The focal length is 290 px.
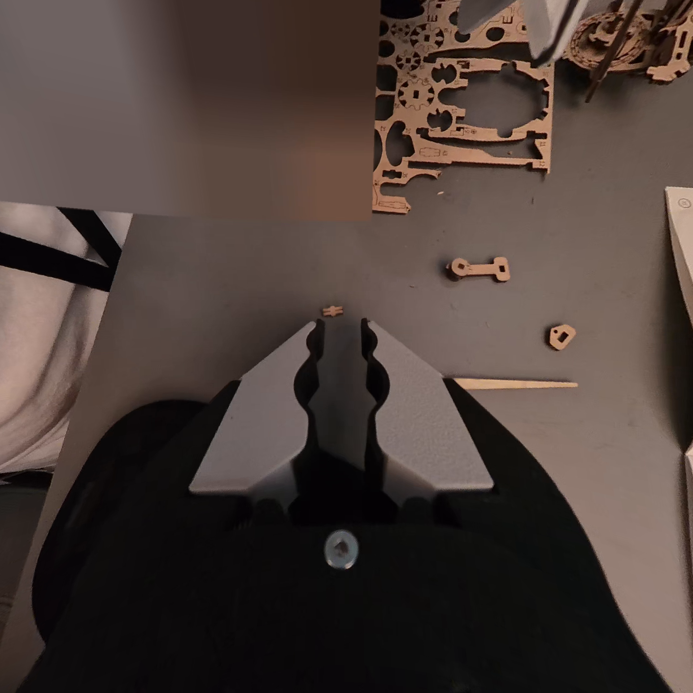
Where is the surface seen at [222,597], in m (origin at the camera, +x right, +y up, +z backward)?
(-0.019, -0.039, -0.045)

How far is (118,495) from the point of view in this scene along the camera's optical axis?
0.142 m

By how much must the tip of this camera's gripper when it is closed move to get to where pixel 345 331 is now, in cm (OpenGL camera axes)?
(0.1, -0.5, -1.8)

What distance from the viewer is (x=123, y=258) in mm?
196

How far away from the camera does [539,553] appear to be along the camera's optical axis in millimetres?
53

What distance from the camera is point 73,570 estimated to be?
0.446 ft

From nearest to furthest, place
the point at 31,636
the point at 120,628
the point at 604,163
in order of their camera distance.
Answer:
the point at 120,628 → the point at 31,636 → the point at 604,163

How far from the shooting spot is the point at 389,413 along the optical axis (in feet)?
0.268

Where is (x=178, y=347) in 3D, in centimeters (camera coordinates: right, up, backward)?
(-10.3, 0.0, -17.8)

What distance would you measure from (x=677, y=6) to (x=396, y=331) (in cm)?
23.9

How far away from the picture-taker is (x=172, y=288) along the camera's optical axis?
188 millimetres

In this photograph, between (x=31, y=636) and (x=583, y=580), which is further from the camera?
(x=31, y=636)

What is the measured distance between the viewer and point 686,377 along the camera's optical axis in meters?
0.149

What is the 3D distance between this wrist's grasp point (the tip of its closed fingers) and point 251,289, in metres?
0.069

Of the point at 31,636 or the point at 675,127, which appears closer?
the point at 31,636

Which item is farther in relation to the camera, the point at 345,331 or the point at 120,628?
the point at 345,331

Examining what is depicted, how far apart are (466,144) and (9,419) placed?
0.319 m

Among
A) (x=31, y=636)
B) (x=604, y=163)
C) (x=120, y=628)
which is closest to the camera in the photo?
(x=120, y=628)

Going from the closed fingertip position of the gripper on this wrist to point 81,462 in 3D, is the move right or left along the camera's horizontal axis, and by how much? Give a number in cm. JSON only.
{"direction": "left", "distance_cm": 15.0}

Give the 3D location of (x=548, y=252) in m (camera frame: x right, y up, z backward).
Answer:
(0.118, 0.055, -0.170)

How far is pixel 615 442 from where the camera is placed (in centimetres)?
14.5

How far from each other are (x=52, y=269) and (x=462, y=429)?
218 millimetres

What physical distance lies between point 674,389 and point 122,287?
0.323 metres

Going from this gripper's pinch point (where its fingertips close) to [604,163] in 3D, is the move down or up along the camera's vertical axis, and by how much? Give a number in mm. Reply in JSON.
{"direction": "up", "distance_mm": 100}

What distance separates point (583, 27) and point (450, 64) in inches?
3.33

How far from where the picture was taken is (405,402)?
0.086m

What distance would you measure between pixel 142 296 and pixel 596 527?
282 millimetres
